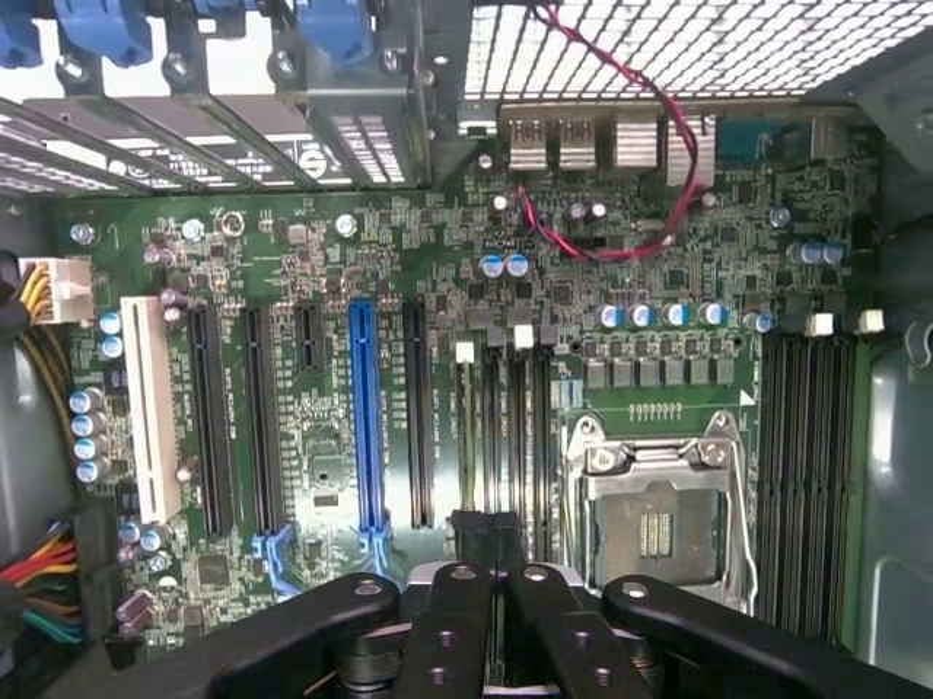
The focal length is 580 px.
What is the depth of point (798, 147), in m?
0.209
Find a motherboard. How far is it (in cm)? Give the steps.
Location: (331, 372)
Edge pixels: (90, 414), (761, 370)
Size in the image = sqrt((761 - 90)**2 + (414 - 370)**2) = 672 px
True size ~ 27.0 cm
Depth = focal length * true size / size in the image = 580 * 27.0 / 672 = 23.3 cm
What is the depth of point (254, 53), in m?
0.112
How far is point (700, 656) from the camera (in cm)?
9.0
